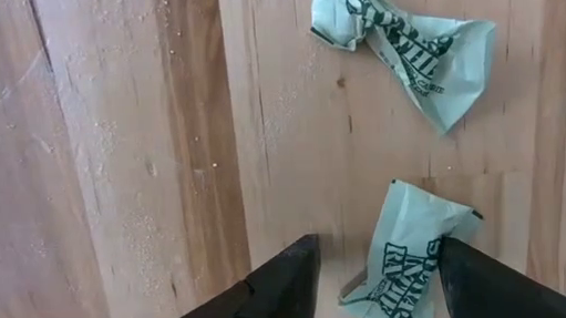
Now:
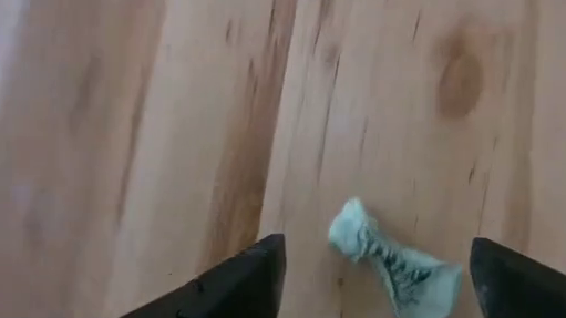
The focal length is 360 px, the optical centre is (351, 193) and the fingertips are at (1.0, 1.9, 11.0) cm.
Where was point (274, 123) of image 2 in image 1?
out of view
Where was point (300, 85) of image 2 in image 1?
out of view
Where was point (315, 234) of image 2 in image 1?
[295, 29]
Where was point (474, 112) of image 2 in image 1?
out of view
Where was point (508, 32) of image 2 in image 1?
out of view
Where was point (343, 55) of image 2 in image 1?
out of view
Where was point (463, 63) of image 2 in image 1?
out of view
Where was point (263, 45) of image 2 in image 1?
out of view
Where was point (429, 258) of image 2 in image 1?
[448, 22]
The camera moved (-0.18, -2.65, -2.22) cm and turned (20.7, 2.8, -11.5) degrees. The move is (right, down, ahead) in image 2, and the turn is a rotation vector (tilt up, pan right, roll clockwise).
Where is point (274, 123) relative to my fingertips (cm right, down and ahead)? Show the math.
Same point in image 1: out of view, so can't triangulate
Depth ≈ 13.5 cm
Right of the camera = (x - centre x) × depth / focal length = (274 - 351) × 13.5 / 360 = -2.9 cm
Down from the camera = (y - centre y) × depth / focal length = (123 - 193) × 13.5 / 360 = -2.6 cm
Offset = (right, down, depth) - fingertips = (-2.9, -2.6, 13.5) - (1.0, 1.9, 11.0) = (-3.9, -4.5, 2.5) cm
Between the fingers? no
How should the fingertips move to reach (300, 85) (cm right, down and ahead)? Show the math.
Same point in image 1: out of view, so can't triangulate
Depth ≈ 13.9 cm
Right of the camera = (x - centre x) × depth / focal length = (300 - 351) × 13.9 / 360 = -2.0 cm
Down from the camera = (y - centre y) × depth / focal length = (85 - 193) × 13.9 / 360 = -4.2 cm
Offset = (right, down, depth) - fingertips = (-2.0, -4.2, 13.9) - (1.0, 1.9, 11.0) = (-3.0, -6.1, 2.9) cm
Between the fingers? no
